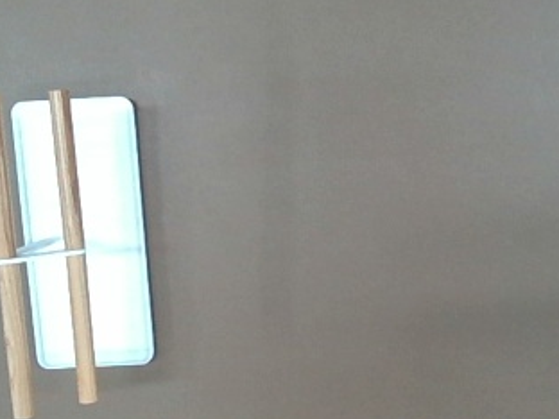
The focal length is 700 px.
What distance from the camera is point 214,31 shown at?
620 mm

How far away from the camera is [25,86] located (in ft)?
2.068

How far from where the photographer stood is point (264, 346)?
639 millimetres

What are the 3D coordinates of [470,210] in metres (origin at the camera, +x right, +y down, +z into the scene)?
(0.174, 0.001, 0.623)

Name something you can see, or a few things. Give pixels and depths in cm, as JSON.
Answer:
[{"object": "rack", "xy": [72, 246], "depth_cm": 53.4}]

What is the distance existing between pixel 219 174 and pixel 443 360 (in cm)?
26.8

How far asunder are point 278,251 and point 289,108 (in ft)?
0.421

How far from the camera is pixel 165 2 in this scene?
0.620 m

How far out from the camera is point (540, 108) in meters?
0.614

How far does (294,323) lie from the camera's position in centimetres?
63.6

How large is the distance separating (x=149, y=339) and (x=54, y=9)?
0.992 ft

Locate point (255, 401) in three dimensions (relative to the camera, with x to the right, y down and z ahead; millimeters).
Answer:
(-22, 181, 643)

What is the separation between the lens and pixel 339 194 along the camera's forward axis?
62.6 centimetres

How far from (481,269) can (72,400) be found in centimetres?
39.9

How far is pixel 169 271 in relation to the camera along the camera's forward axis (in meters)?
0.637
